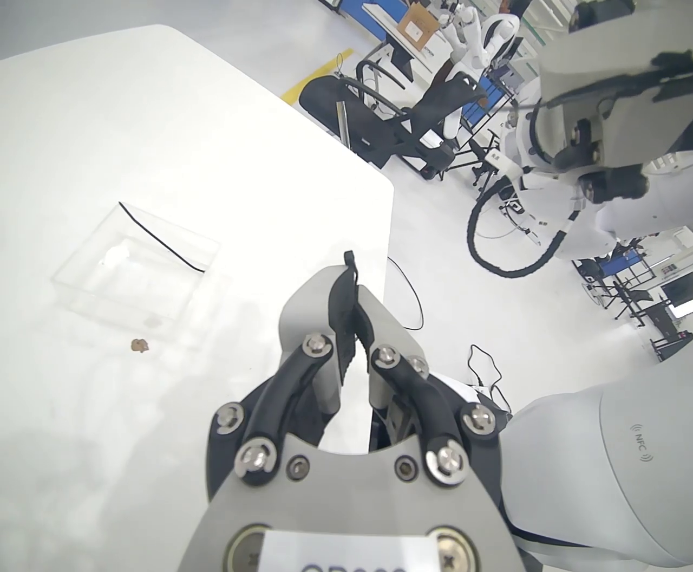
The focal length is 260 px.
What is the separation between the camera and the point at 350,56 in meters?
3.44

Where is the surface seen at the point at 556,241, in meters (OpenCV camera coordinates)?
(0.169, -0.037, 0.209)

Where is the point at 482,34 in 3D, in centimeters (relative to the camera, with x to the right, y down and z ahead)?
(96.6, -188.2, 178.3)

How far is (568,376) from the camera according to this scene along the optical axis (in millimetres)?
2141

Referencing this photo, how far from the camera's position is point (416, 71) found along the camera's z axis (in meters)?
2.00

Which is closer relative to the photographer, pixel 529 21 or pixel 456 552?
pixel 456 552

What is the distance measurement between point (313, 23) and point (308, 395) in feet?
16.19

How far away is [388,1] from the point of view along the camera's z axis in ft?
11.76

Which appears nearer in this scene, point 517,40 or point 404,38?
point 404,38

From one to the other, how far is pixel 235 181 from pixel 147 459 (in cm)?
33.8

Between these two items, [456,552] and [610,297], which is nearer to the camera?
[456,552]

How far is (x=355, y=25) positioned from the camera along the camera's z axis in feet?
13.58

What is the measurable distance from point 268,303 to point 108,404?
0.16 m

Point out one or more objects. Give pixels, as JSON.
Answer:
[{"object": "black tie", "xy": [350, 261]}, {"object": "spare tie", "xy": [163, 244]}, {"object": "clear tray", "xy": [108, 309]}]

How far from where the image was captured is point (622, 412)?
0.891ft

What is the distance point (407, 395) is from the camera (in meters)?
0.08

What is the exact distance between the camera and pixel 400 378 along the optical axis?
8.1cm

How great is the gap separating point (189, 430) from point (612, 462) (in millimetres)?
421
